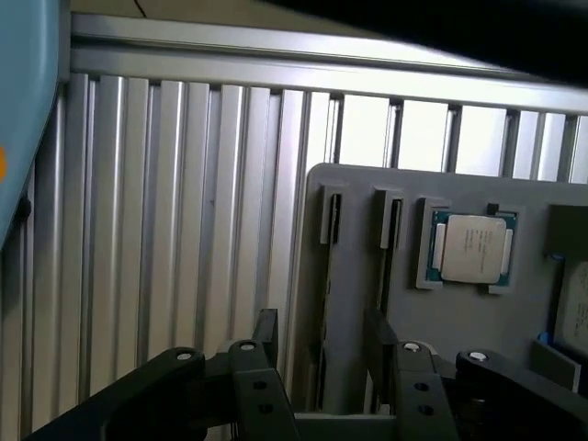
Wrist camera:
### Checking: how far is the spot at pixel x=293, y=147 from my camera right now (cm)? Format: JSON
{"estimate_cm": 24.4}

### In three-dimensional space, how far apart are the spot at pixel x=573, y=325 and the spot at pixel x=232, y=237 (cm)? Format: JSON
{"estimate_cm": 22.5}

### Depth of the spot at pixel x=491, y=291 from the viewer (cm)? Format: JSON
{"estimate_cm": 23.1}

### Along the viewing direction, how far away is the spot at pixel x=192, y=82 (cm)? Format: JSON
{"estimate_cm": 24.1}

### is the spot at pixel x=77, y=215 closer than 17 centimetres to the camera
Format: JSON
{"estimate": false}

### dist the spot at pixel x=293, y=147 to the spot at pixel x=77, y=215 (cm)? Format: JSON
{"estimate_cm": 15.5}

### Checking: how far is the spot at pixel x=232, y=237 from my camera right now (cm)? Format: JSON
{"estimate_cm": 24.8}

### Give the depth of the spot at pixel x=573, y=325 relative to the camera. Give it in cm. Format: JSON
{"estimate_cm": 22.4}

